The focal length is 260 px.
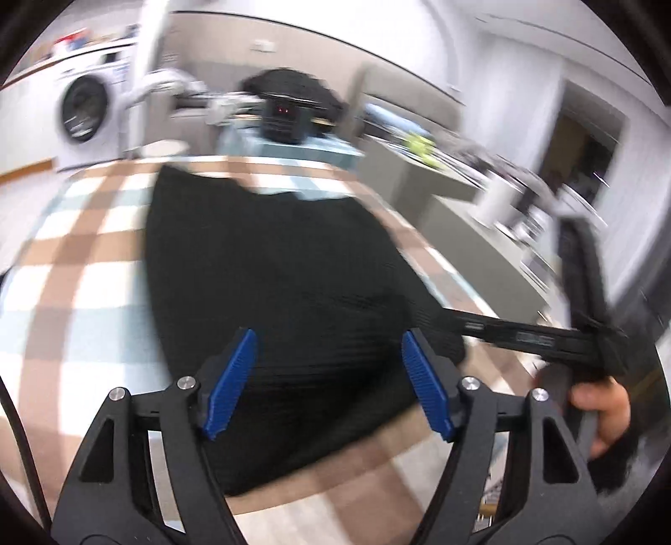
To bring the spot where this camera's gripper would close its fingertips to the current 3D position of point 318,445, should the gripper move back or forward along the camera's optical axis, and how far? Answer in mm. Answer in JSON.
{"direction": "forward", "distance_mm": 24}

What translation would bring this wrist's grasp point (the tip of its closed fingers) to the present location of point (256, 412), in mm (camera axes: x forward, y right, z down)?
(22, -48, 66)

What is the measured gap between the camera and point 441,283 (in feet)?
1.25

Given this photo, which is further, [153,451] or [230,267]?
[230,267]

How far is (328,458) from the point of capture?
15.5cm

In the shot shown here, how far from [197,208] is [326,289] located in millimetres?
209

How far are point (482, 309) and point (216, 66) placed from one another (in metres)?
2.47

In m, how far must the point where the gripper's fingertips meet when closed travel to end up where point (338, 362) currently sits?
0.08

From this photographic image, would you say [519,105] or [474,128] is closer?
[519,105]

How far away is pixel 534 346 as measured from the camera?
0.432ft

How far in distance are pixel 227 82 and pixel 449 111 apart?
3.40m

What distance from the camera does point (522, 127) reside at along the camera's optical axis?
257.5 cm

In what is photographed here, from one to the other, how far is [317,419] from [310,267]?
0.17 meters

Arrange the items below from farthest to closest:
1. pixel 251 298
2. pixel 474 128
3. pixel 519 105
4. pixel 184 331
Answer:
1. pixel 474 128
2. pixel 519 105
3. pixel 251 298
4. pixel 184 331

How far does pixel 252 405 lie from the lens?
154 mm

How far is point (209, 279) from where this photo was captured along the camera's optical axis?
231 millimetres

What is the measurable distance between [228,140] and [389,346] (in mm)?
1509

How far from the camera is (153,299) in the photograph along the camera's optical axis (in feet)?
0.64

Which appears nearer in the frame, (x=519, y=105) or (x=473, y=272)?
(x=473, y=272)

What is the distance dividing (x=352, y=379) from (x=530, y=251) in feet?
2.13

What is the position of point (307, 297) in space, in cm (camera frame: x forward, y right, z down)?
(25.1, -1.9, 3.1)

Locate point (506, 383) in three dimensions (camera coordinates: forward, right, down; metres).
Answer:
(0.249, 0.233, 0.153)

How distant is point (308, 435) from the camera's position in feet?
0.51

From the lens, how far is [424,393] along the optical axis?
8.6 centimetres

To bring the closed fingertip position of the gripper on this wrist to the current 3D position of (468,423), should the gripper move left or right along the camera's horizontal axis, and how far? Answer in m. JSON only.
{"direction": "right", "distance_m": 0.041}

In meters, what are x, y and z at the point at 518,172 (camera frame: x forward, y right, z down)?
(1.840, 1.813, -0.881)

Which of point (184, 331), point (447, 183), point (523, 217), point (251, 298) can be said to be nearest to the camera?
point (184, 331)
